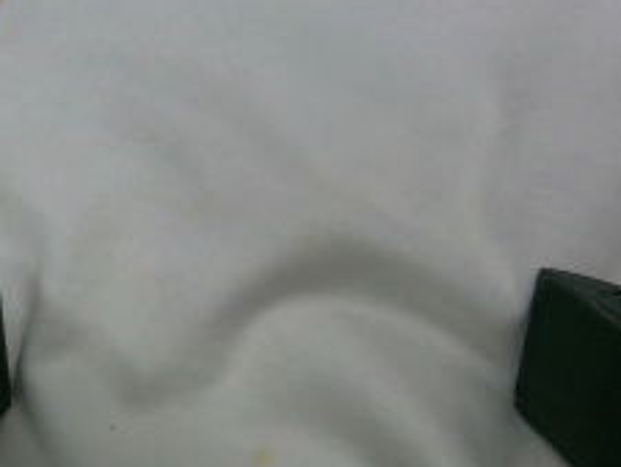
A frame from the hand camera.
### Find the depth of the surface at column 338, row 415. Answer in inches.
3 in

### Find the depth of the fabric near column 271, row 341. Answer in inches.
3 in

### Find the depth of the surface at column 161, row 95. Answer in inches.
4 in

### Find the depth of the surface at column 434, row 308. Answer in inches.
4 in

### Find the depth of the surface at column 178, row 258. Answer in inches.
3 in

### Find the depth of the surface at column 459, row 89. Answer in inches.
4 in

